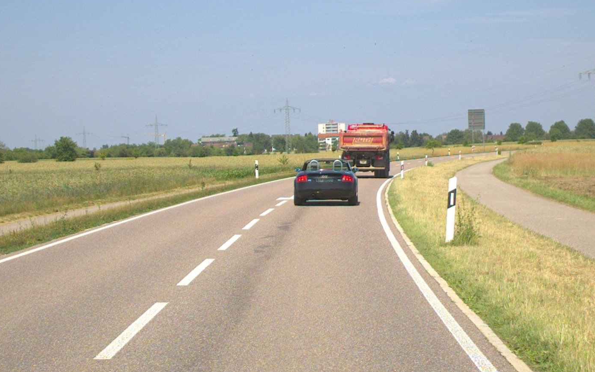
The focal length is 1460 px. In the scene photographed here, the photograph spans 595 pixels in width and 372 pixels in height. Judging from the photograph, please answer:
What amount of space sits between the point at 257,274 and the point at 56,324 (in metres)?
5.13

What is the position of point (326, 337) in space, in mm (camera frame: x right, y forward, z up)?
(238, 11912, -1228)

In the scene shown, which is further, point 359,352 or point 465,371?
point 359,352

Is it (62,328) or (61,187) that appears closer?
(62,328)

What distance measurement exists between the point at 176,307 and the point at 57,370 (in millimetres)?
4088

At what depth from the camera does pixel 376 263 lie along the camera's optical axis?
19753 mm

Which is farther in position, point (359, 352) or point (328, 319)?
point (328, 319)

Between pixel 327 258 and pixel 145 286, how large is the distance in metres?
4.72

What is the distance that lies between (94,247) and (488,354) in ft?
41.8

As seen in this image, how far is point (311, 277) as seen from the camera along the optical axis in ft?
57.3

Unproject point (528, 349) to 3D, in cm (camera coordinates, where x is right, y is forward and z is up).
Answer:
(180, 1136, -126)

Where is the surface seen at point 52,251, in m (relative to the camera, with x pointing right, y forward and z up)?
(-3.63, 21.71, -0.97)

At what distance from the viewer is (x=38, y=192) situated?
53879 mm

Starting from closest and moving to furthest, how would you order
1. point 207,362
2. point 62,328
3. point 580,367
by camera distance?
point 580,367
point 207,362
point 62,328

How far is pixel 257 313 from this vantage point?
13.8m

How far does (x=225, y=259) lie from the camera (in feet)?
66.2

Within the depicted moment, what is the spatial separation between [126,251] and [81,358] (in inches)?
442

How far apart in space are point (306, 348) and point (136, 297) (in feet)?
13.9

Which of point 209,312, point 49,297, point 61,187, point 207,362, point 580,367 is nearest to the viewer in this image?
point 580,367

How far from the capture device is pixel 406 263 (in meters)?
19.9

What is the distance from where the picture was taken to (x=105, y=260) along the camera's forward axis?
19984mm

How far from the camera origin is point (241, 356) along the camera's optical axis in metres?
10.8

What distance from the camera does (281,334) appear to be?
12.1 m
